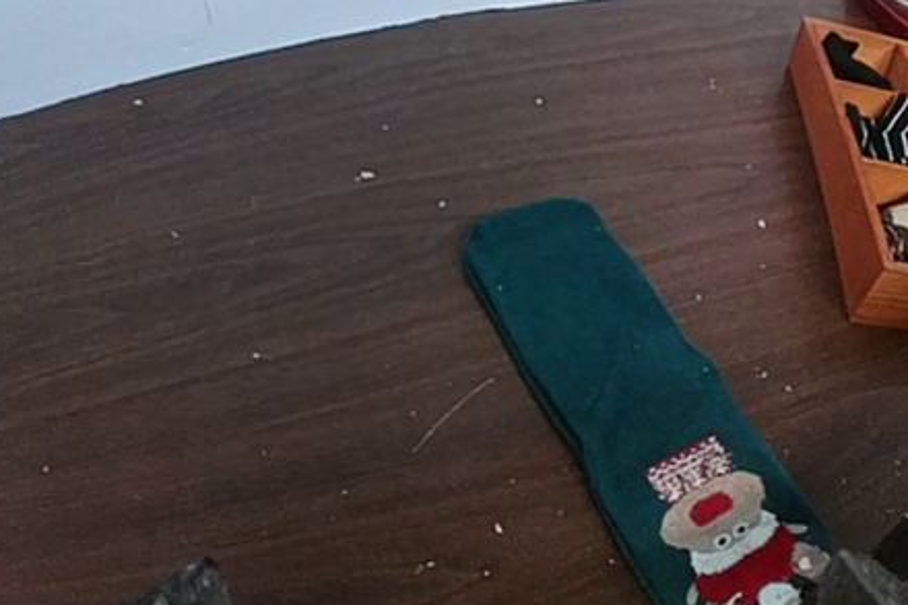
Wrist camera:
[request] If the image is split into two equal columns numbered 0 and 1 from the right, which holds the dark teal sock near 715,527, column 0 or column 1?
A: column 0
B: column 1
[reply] A
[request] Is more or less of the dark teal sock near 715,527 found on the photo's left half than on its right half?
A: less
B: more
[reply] A
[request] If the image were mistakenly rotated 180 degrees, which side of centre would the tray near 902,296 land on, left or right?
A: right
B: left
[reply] B
